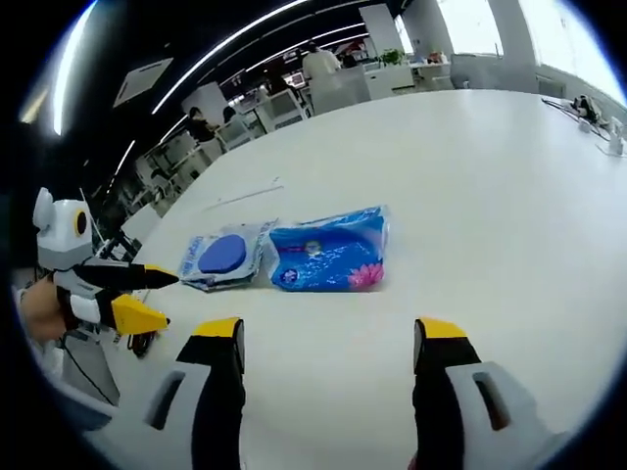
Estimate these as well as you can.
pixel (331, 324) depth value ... 18.0 cm
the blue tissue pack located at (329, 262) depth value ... 22.1 cm
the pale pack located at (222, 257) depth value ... 29.6 cm
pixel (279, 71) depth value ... 255.4 cm
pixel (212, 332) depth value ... 7.5 cm
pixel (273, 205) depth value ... 38.1 cm
